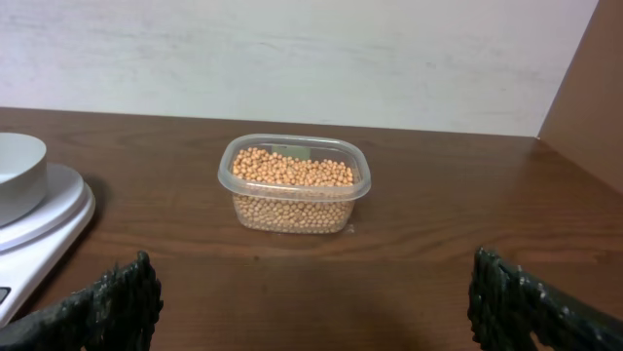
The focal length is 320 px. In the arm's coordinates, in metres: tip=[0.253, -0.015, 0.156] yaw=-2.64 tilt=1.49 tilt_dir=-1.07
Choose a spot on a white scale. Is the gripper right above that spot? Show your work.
White scale: at (37, 237)
Spot straight below the gripper: below the picture
Error right in the picture ~ -0.233 m
Error up in the picture ~ 0.145 m
Picture right, in the arm's axes = (cos(yaw), sin(yaw)) = (cos(-2.64), sin(-2.64)) = (-0.877, -0.481)
Picture up, in the arm's axes = (-sin(yaw), cos(yaw)) = (0.481, -0.877)
Move = error right * picture right + error up * picture up = -0.233 * (-0.877, -0.481) + 0.145 * (0.481, -0.877) = (0.274, -0.015) m
Target = tip + move = (0.253, -0.015) + (0.274, -0.015) = (0.527, -0.030) m
Distance to move = sqrt(0.274**2 + (-0.015)**2) = 0.274 m
Lined up (within 0.02 m)? 0.274 >= 0.02, so no
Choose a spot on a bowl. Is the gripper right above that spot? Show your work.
Bowl: at (22, 147)
Spot straight below the gripper: below the picture
Error right in the picture ~ -0.265 m
Error up in the picture ~ 0.197 m
Picture right, in the arm's axes = (cos(yaw), sin(yaw)) = (cos(-2.64), sin(-2.64)) = (-0.877, -0.481)
Picture up, in the arm's axes = (-sin(yaw), cos(yaw)) = (0.481, -0.877)
Move = error right * picture right + error up * picture up = -0.265 * (-0.877, -0.481) + 0.197 * (0.481, -0.877) = (0.327, -0.045) m
Target = tip + move = (0.253, -0.015) + (0.327, -0.045) = (0.580, -0.060) m
Distance to move = sqrt(0.327**2 + (-0.045)**2) = 0.330 m
Lined up (within 0.02 m)? 0.330 >= 0.02, so no
